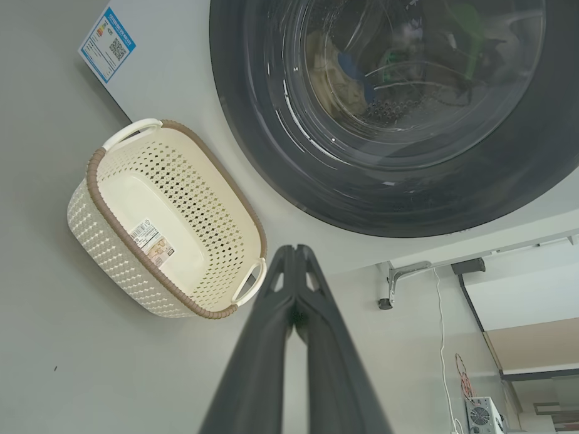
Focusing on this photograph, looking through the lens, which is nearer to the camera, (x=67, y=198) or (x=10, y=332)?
(x=10, y=332)

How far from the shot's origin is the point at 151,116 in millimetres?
540

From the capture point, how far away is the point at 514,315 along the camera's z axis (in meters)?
3.51

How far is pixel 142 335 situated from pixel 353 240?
37.9cm

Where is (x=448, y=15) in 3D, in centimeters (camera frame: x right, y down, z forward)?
(19.3, -24.5, 35.5)

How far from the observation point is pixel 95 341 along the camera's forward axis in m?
0.42

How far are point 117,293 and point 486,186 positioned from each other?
1.809 ft

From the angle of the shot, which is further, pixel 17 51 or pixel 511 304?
pixel 511 304

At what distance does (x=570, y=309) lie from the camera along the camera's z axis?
3.22 meters

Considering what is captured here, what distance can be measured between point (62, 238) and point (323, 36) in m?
0.47

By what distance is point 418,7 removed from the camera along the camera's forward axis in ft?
1.19

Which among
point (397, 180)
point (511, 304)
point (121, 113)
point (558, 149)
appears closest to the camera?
point (558, 149)

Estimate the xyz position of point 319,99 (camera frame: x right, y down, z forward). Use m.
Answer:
(0.046, -0.178, 0.460)

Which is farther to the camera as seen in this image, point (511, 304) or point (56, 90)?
point (511, 304)

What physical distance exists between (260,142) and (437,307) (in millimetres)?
2158

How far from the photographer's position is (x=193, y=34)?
436 millimetres

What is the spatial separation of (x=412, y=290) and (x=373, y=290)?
24.69 inches

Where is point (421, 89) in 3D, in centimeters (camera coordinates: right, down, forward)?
(18.1, -17.4, 40.7)

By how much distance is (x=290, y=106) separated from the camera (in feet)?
1.49

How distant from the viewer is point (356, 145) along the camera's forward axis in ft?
1.55

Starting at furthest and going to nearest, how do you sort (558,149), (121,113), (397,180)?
(121,113)
(397,180)
(558,149)

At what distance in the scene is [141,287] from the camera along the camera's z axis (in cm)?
41.7

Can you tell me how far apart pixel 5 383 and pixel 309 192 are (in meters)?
0.44
